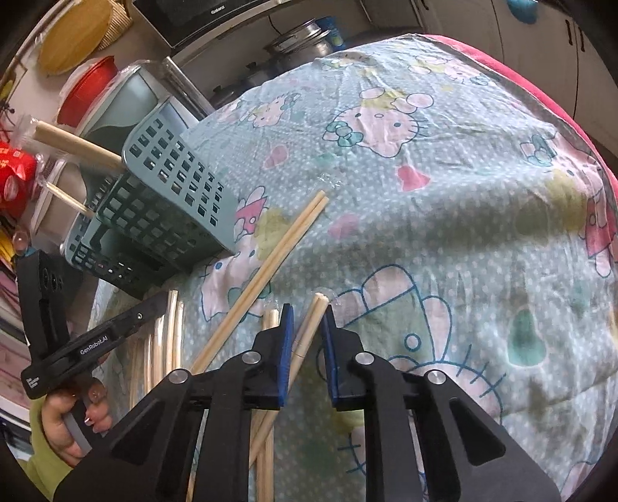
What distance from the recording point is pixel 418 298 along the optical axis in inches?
4.22

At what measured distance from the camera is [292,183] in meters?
0.190

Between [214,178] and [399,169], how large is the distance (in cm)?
15.7

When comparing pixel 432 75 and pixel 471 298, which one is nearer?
pixel 471 298

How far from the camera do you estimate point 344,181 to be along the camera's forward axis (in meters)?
0.164

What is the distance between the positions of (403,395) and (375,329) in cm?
5.1

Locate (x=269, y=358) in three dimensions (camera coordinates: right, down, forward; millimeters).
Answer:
(-13, 38, 79)

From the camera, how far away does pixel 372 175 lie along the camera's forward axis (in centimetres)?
15.5

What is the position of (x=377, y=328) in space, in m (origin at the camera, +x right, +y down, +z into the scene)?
(0.035, 0.037, 0.110)

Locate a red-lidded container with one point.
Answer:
(89, 89)

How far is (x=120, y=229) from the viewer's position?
0.144m

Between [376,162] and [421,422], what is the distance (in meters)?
0.161

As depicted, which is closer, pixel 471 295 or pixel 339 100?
pixel 471 295

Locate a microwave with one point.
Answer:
(201, 15)

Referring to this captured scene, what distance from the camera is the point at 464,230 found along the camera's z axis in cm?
10.5

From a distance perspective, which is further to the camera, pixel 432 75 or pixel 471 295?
pixel 432 75

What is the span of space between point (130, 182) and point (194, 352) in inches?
5.17

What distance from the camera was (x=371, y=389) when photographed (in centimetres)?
6.2

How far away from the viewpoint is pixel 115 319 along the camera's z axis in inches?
5.20
